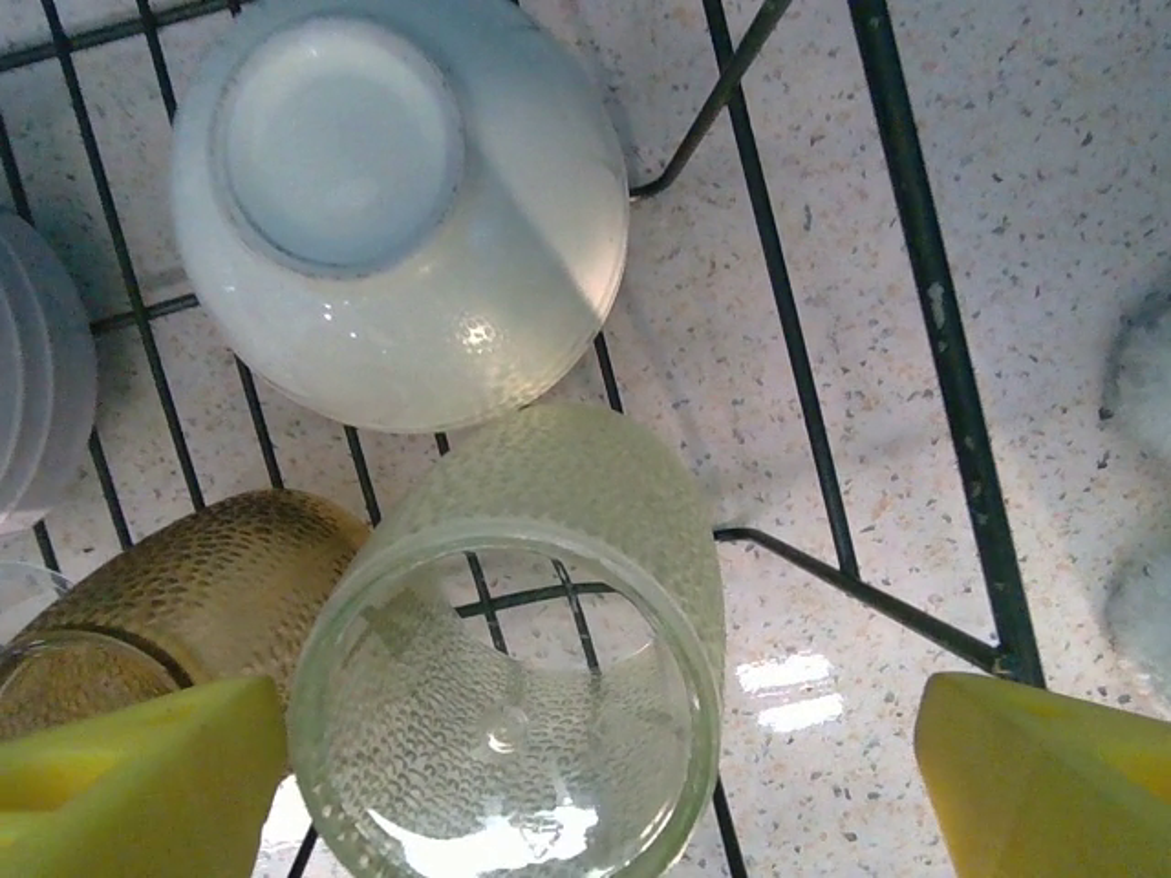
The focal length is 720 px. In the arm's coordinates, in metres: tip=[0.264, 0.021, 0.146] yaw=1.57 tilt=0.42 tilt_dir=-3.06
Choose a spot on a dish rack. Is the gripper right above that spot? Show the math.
Dish rack: at (1014, 659)
Spot straight below the gripper: (612, 539)
Gap right in the image: about 0.062 m
Gap up in the image: about 0.001 m
Image right, in the arm's axes = (cos(yaw), sin(yaw)) = (cos(1.57), sin(1.57)) = (0.001, 1.000)
Image up, in the arm's axes = (-sin(yaw), cos(yaw)) = (-1.000, 0.001)
Move = gap right * image right + gap up * image up = 0.062 * (0.001, 1.000) + 0.001 * (-1.000, 0.001) = (-0.001, 0.062) m
New position = tip + move = (0.264, 0.021) + (-0.001, 0.062) = (0.263, 0.083) m
Distance to move = sqrt((-0.001)^2 + 0.062^2) = 0.062 m
Lined up (within 0.02 m)? 0.062 >= 0.02, so no
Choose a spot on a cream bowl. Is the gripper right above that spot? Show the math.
Cream bowl: at (399, 205)
Spot straight below the gripper: (612, 539)
Gap right in the image: about -0.039 m
Gap up in the image: about 0.080 m
Image right, in the arm's axes = (cos(yaw), sin(yaw)) = (cos(1.57), sin(1.57)) = (0.001, 1.000)
Image up, in the arm's axes = (-sin(yaw), cos(yaw)) = (-1.000, 0.001)
Move = gap right * image right + gap up * image up = -0.039 * (0.001, 1.000) + 0.080 * (-1.000, 0.001) = (-0.080, -0.039) m
New position = tip + move = (0.264, 0.021) + (-0.080, -0.039) = (0.184, -0.018) m
Distance to move = sqrt((-0.080)^2 + (-0.039)^2) = 0.089 m
Lined up (within 0.02 m)? 0.089 >= 0.02, so no
